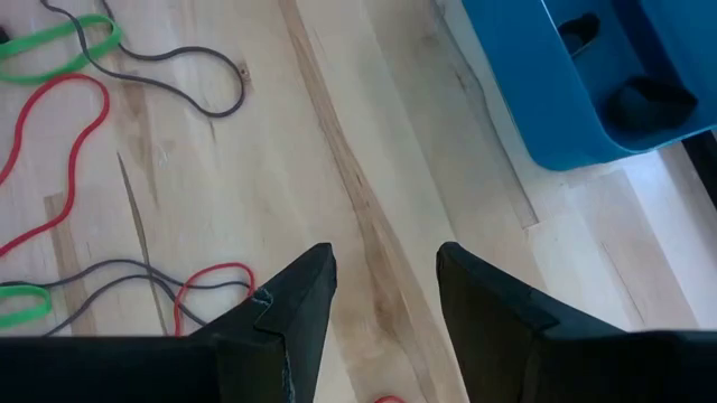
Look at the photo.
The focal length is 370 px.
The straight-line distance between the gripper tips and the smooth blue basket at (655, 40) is 0.27 meters.
